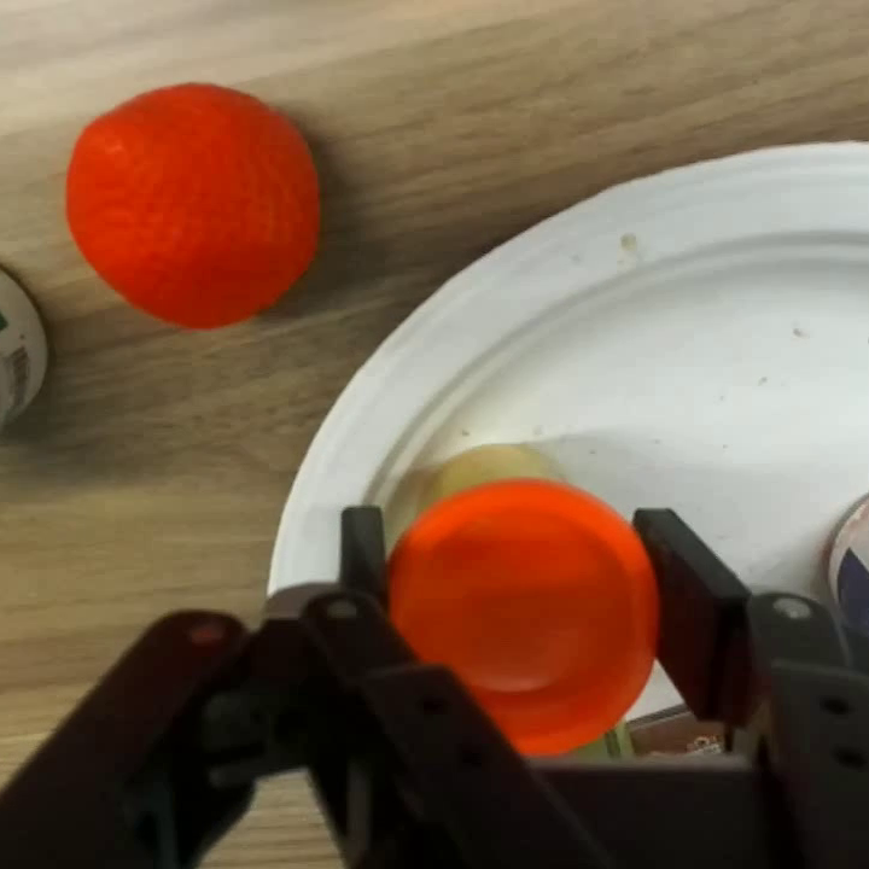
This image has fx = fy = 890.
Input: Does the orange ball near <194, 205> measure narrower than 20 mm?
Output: No
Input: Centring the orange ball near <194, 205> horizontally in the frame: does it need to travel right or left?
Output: Right
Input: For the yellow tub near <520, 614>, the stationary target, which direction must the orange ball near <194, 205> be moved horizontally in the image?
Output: Right
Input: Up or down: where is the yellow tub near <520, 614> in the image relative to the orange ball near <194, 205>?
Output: Down
